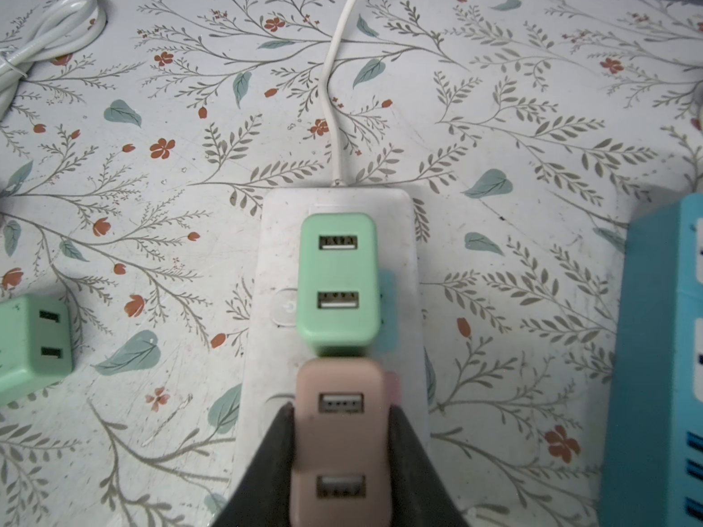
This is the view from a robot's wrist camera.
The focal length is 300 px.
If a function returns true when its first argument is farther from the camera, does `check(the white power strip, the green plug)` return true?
Yes.

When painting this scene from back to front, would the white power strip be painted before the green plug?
Yes.

